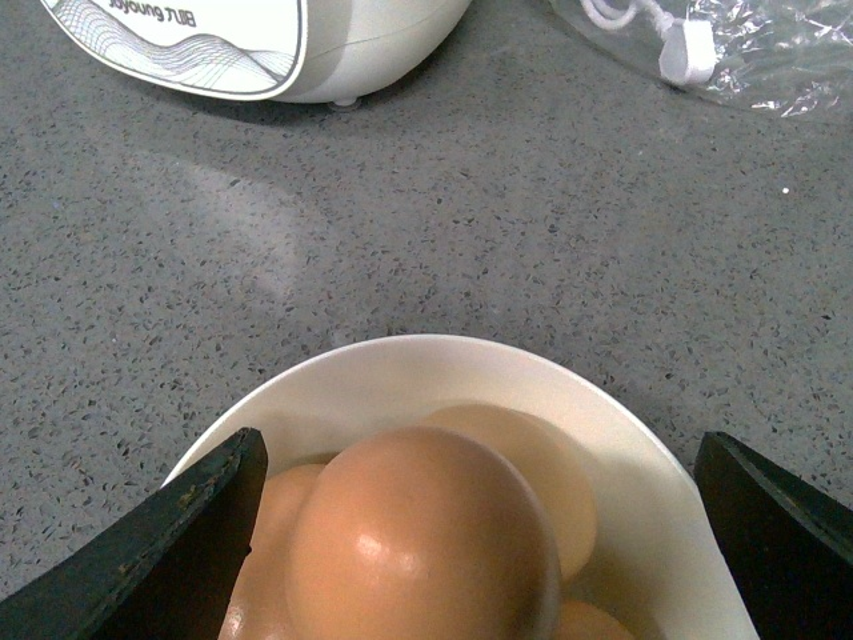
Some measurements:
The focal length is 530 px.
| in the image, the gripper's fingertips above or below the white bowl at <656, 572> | above |
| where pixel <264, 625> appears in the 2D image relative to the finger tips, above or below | below |
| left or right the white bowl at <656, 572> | right |
